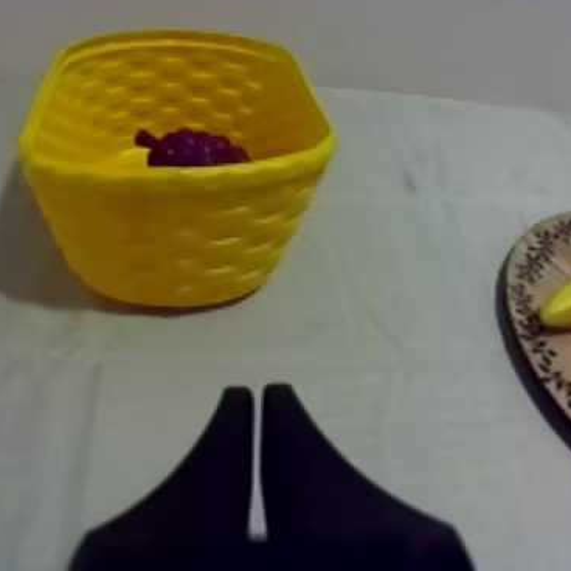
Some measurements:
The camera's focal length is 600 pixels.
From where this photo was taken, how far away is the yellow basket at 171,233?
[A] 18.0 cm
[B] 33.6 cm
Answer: B
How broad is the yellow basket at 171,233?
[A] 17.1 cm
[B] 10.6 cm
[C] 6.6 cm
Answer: A
